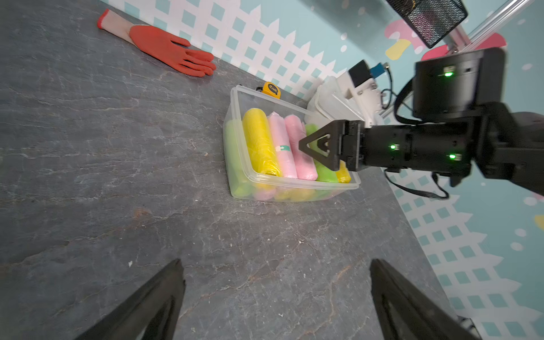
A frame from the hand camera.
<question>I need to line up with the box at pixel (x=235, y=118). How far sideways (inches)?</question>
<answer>left by 2.6</answer>
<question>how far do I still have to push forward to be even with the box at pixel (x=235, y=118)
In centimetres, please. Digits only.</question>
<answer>25.4</answer>
